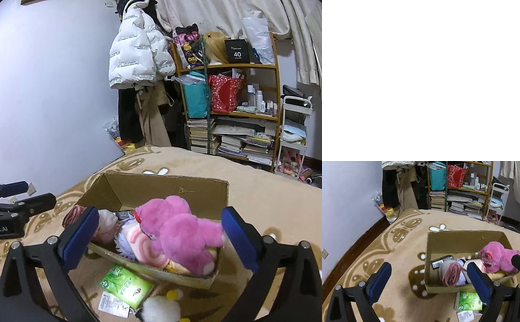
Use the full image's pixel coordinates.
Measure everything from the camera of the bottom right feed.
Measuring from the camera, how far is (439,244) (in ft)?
0.969

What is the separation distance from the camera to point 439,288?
0.599ft

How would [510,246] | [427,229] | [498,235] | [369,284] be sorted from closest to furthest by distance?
1. [369,284]
2. [510,246]
3. [498,235]
4. [427,229]

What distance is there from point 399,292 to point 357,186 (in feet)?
3.551

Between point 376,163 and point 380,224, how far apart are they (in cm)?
82.3

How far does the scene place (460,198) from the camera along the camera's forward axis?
0.963 meters

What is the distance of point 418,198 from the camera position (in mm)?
1106

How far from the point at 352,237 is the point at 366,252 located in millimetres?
778

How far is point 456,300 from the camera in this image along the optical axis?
0.695 feet

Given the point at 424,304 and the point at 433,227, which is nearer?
the point at 424,304

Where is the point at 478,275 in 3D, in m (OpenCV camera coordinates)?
(0.054, 0.034, 0.079)

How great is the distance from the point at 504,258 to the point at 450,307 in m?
0.187

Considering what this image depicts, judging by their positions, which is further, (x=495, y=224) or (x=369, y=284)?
(x=495, y=224)

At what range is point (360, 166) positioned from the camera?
66.1 cm

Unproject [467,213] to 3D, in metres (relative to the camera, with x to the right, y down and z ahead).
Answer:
(0.551, -0.328, 1.029)

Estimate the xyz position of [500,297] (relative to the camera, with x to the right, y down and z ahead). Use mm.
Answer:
(57, 43, 45)

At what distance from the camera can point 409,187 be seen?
96.4cm

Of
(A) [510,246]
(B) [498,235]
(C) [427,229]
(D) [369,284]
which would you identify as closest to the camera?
(D) [369,284]

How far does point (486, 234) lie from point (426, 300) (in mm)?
260

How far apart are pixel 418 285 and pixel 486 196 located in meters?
1.085

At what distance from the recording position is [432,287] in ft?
0.580

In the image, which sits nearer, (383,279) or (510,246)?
(383,279)

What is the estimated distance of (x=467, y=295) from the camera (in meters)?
0.201
